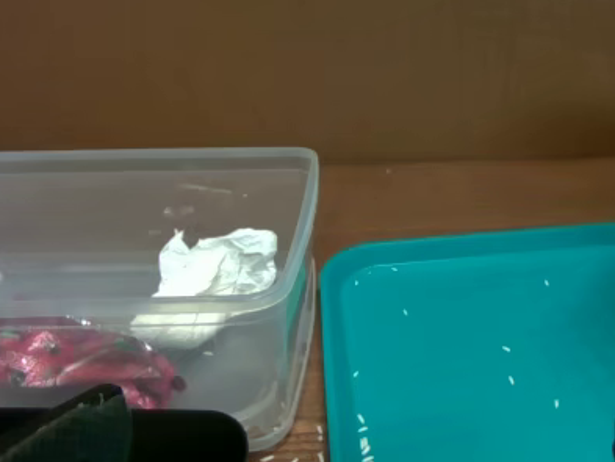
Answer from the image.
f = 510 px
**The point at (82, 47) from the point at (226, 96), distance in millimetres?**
161 mm

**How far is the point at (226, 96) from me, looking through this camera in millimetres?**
599 mm

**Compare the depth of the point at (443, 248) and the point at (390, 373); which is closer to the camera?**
the point at (390, 373)

